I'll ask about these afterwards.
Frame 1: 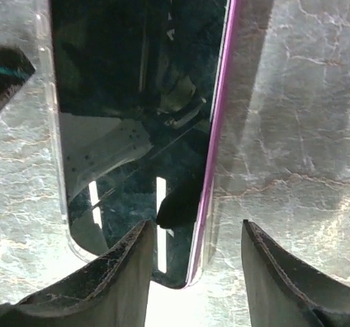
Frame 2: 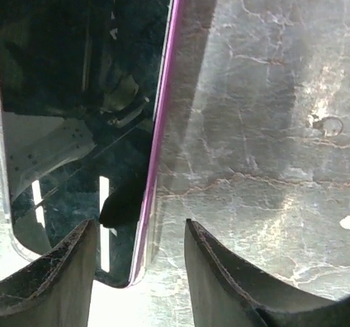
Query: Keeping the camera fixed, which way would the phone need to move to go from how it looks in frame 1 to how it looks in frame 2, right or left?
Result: left
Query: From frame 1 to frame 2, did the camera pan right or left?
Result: right
